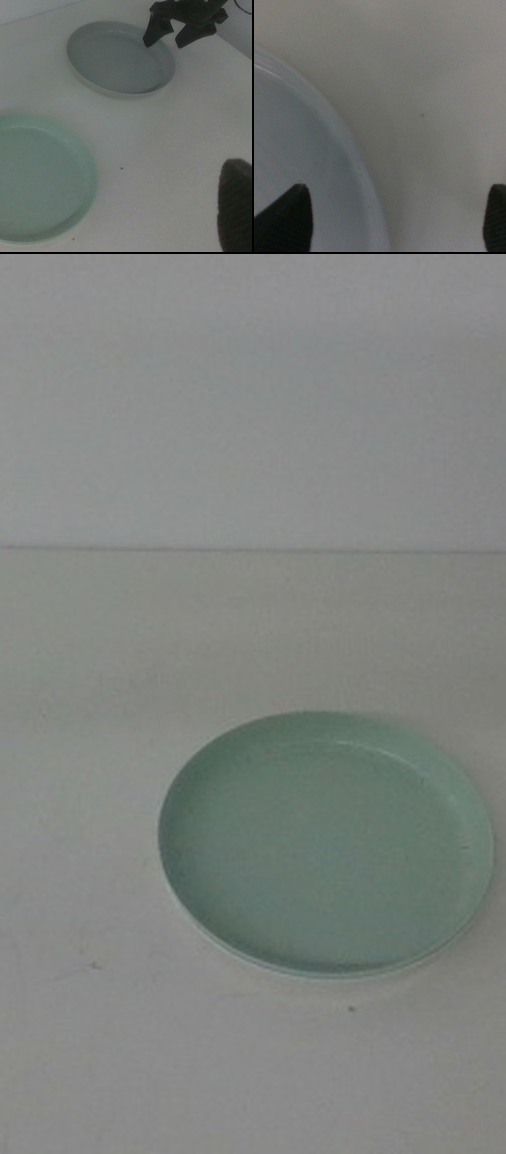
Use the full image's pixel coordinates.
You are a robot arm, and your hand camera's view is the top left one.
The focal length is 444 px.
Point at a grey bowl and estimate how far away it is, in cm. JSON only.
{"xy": [119, 60], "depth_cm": 73.6}
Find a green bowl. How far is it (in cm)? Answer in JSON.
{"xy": [21, 175], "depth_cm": 56.3}
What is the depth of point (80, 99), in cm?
66.8
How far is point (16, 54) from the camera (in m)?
0.72
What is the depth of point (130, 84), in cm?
70.0
